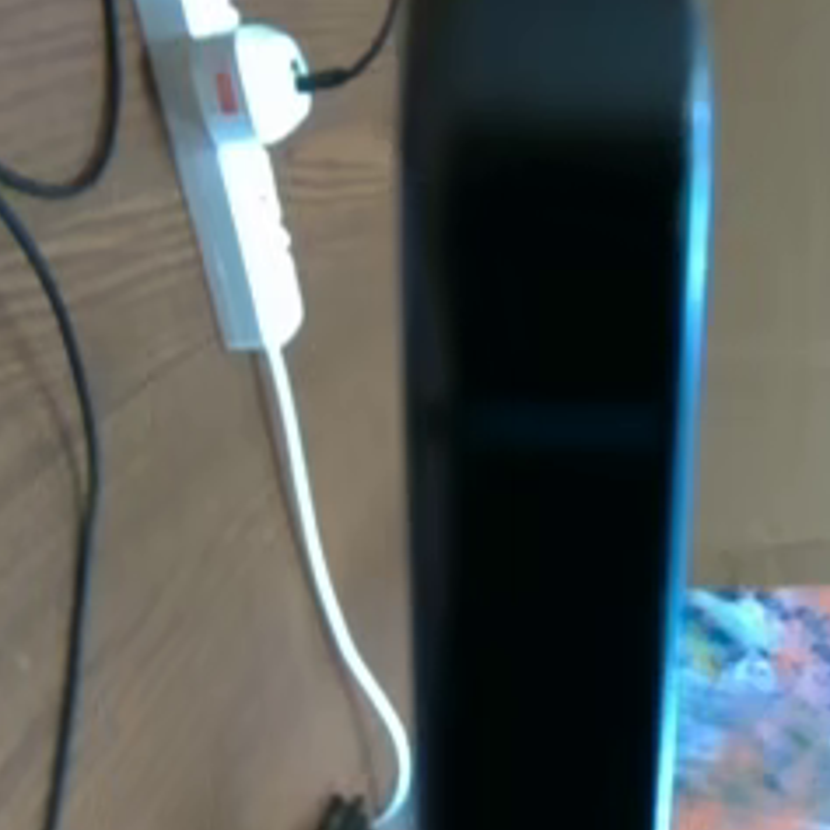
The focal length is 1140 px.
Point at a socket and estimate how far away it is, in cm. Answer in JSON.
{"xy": [222, 110], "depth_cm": 51.4}
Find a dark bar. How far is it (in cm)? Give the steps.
Location: (548, 460)
Edges: (411, 563), (684, 563)
Apparent size = 684 - 411 = 273 px
True size ~ 1.3 cm
Distance from the camera = focal length * true size / apparent size = 1140 * 1.3 / 273 = 5.4 cm
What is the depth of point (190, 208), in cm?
55.4
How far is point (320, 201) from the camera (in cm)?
72.0
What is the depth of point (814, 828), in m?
1.177
